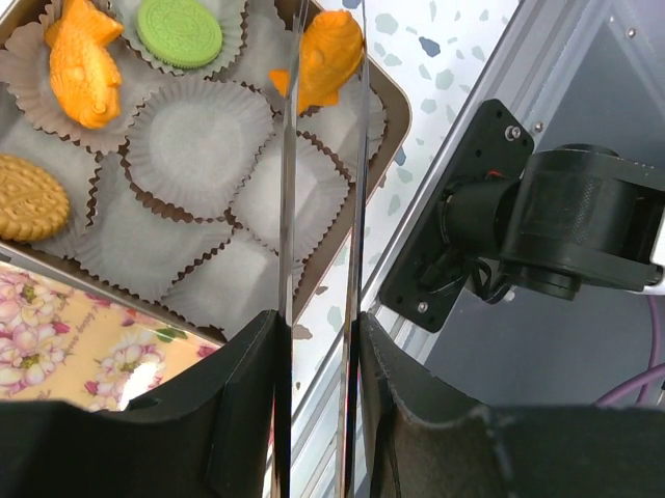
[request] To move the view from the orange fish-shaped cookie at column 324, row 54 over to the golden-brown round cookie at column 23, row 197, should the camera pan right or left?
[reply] Left
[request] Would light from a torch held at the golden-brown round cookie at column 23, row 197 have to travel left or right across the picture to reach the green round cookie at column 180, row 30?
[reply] Right
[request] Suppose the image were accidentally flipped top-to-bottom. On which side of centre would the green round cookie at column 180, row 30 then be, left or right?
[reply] Left
